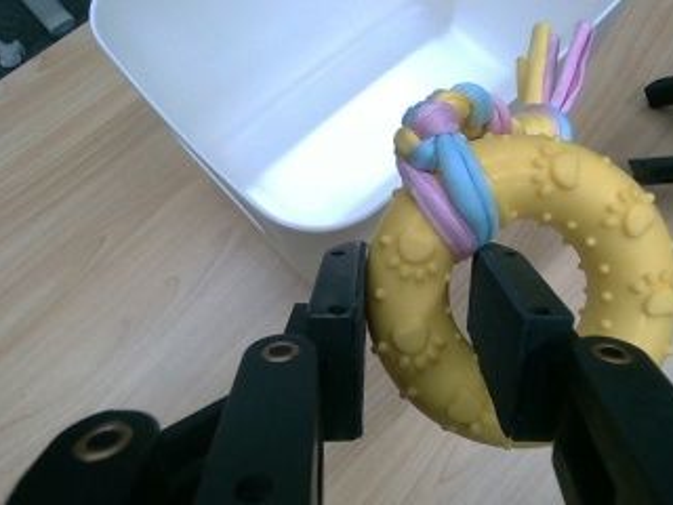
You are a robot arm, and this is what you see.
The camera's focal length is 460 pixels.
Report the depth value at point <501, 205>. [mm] Close to 87 millimeters.
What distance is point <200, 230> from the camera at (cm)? Somewhere near 34.1 centimeters.
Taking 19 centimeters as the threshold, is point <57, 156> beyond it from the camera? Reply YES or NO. YES
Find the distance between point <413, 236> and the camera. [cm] Approximately 8.9 centimeters.
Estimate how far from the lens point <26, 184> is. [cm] 36.2 centimeters.
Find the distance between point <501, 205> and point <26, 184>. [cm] Straight line: 38.5 centimeters.
